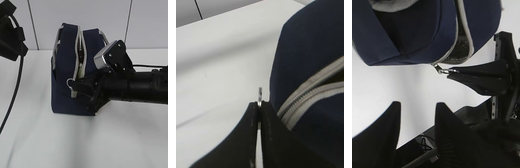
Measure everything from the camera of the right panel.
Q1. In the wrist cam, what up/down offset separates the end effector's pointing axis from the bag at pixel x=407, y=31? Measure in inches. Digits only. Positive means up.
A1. 2.0

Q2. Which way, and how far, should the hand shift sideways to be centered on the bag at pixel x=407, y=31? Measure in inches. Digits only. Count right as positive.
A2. -0.6

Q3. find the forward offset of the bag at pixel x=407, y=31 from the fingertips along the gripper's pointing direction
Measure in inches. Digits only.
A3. 4.2

